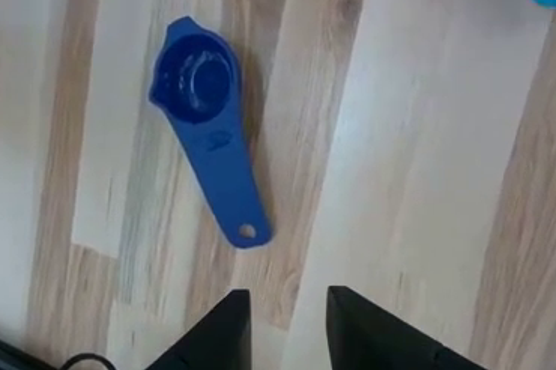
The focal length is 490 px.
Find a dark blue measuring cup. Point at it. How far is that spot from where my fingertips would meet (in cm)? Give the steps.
Where the fingertips would meet: pixel (287, 310), depth ≈ 11.0 cm
Dark blue measuring cup: pixel (196, 86), depth ≈ 29.0 cm
Ahead = object depth − fingertip depth = 29.0 − 11.0 = 18.0 cm
Right of the fingertips ≈ -3.7 cm
Down from the fingertips ≈ -10.1 cm
Total distance = √(ahead² + right² + down²) = √(18.0² + (-3.7)² + (-10.1)²) = 21.0 cm
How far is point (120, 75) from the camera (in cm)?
31.9
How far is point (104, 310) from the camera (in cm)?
35.2
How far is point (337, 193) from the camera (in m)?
0.269
